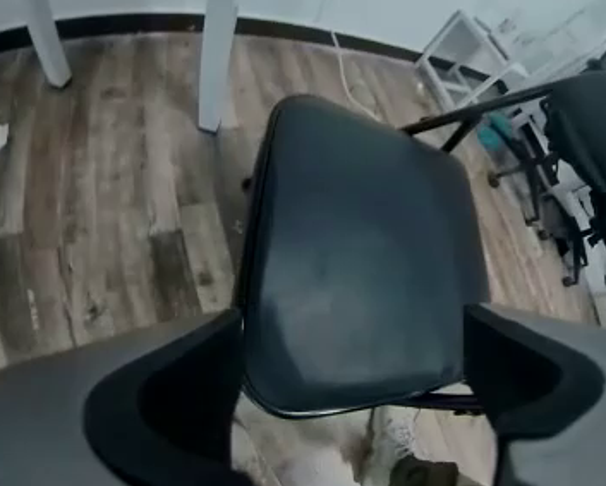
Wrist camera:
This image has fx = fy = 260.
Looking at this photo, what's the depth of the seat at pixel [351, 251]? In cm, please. 29.5
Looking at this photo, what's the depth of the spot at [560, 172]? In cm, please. 140.2
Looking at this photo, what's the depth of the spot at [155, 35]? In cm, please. 66.9
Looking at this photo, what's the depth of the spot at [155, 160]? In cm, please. 62.1
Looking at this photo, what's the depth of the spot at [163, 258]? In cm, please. 58.9
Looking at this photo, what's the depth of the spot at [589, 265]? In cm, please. 135.6
